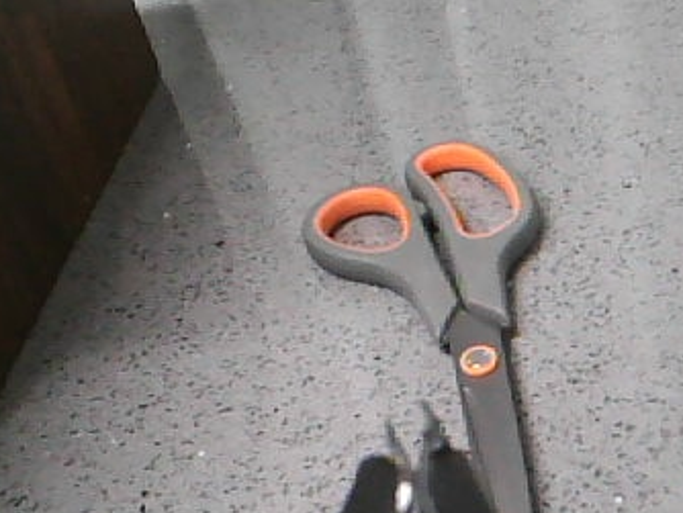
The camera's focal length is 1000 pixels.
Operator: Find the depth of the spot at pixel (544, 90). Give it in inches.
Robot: 16.2 in
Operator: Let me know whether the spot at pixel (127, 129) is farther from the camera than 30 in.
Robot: No
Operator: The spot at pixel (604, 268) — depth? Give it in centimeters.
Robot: 30.9 cm
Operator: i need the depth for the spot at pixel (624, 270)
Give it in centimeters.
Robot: 30.6 cm
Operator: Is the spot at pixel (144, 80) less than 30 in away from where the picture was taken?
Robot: Yes
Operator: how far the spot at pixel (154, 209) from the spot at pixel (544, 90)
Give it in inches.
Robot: 6.6 in
